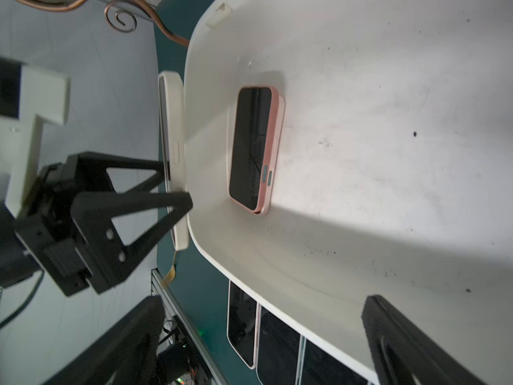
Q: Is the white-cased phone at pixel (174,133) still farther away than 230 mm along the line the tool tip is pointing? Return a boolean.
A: false
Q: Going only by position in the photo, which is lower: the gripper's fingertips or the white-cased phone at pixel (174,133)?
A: the gripper's fingertips
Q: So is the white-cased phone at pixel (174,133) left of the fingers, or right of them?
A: left
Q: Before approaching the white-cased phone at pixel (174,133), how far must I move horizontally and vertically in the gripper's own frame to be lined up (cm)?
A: 7.5 cm to the left; 4.3 cm up
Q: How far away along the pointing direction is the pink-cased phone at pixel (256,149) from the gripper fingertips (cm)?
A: 20.2 cm
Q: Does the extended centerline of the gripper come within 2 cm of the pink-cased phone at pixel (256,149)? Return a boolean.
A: true
